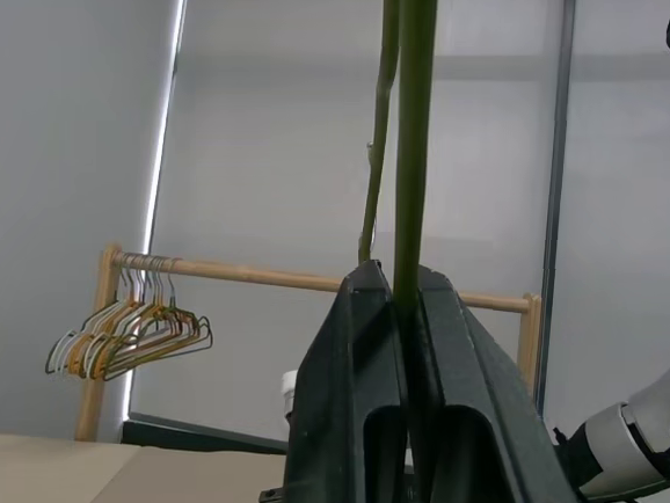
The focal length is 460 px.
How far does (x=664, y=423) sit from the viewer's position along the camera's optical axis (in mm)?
314

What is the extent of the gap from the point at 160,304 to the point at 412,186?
84.3cm

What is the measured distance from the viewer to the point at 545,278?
1358 millimetres

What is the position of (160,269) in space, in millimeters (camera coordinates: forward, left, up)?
(825, 313, -32)

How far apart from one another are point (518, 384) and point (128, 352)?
0.79 meters

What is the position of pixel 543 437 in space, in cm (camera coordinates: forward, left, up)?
(6.0, -2.8, -2.5)

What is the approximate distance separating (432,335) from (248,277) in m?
0.80

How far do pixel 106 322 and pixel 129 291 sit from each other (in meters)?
0.08

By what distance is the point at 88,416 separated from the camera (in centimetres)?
79.6

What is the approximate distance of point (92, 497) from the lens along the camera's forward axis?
0.61 meters

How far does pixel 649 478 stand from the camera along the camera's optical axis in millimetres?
315

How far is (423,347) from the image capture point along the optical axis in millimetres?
67

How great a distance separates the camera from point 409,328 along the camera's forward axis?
7.5 cm

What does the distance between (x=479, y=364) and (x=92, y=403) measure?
894 millimetres

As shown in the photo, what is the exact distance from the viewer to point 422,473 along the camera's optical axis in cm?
6.7

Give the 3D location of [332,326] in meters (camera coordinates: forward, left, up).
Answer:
(0.073, 0.000, -0.012)

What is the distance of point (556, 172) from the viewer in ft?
4.47
